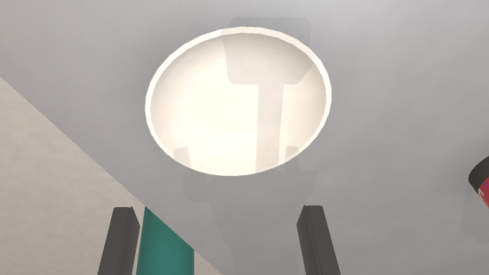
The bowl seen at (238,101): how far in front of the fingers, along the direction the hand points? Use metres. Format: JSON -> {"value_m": 0.098}
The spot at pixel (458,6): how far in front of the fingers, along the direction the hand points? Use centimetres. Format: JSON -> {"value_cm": 10.7}
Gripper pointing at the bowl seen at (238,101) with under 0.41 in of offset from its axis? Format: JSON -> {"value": false}
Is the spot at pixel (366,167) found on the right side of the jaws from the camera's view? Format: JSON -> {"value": true}
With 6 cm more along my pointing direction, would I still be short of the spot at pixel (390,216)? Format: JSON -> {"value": true}
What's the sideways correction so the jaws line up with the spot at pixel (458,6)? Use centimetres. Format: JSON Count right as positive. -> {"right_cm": 13.0}
